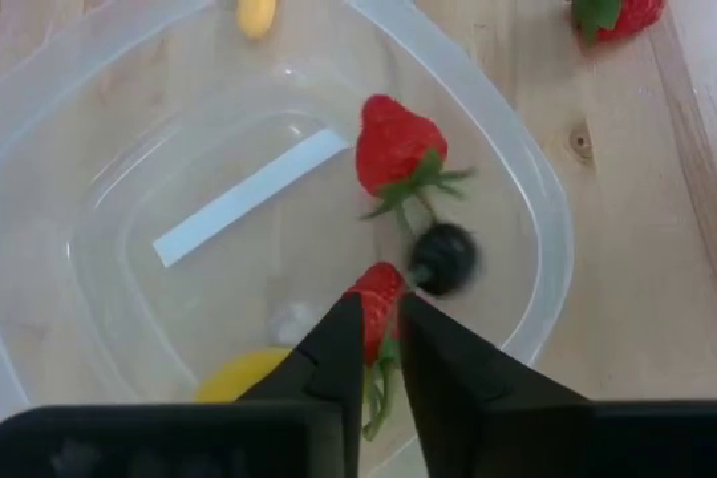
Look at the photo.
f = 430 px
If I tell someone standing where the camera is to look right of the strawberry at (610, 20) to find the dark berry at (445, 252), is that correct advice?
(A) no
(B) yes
A
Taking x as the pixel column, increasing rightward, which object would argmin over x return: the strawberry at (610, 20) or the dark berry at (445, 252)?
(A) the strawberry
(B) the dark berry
B
